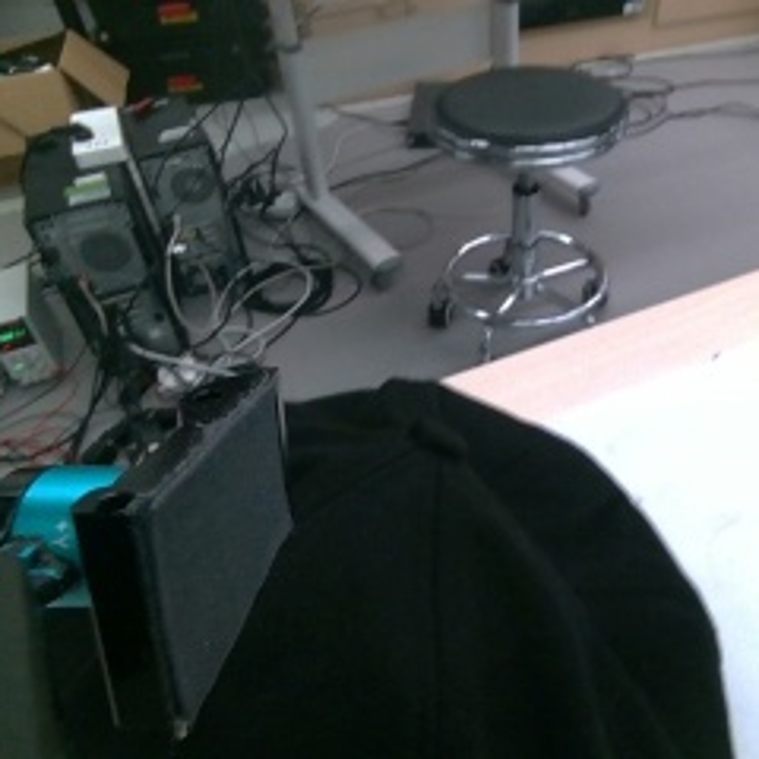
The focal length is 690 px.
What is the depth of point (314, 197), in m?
1.706
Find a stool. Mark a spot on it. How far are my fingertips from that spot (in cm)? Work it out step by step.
Where the fingertips would meet: pixel (539, 425), depth ≈ 11.4 cm
Stool: pixel (523, 118), depth ≈ 103.4 cm
Ahead = object depth - fingertip depth = 103.4 - 11.4 = 92.0 cm
Right of the fingertips ≈ 5.4 cm
Down from the fingertips ≈ -40.1 cm
Distance = √(ahead² + right² + down²) = √(92.0² + 5.4² + (-40.1)²) = 100.5 cm
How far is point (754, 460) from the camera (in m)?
0.341
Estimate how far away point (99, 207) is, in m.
1.161
